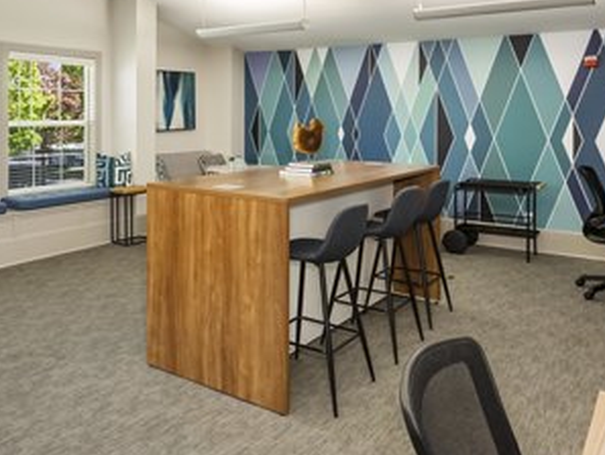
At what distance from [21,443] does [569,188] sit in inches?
241

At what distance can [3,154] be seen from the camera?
20.4ft

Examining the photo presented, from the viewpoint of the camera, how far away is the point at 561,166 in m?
7.30

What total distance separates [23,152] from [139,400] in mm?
4175

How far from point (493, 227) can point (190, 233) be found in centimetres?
469

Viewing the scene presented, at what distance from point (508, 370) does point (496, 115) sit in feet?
13.9

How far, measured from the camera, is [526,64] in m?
7.28

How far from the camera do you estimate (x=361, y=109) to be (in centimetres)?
837

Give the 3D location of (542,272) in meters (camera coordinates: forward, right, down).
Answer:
(6.45, 2.22, 0.39)

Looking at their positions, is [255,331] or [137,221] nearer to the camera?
[255,331]

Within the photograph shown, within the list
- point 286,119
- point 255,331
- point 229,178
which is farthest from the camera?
point 286,119

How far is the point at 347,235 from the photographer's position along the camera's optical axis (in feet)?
11.1

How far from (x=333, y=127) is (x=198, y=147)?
1869 millimetres

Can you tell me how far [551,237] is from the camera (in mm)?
7359

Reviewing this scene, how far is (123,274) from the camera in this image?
5961 millimetres

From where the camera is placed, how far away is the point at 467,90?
762 centimetres

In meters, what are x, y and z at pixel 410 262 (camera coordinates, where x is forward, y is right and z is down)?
(5.30, 0.83, 0.26)

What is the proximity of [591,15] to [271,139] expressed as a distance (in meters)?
4.32

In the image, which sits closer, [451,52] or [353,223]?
[353,223]

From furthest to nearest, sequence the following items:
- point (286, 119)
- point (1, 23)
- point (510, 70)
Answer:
point (286, 119), point (510, 70), point (1, 23)

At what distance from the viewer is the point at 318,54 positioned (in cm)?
859

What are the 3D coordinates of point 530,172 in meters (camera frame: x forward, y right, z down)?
(7.45, 2.48, -0.63)
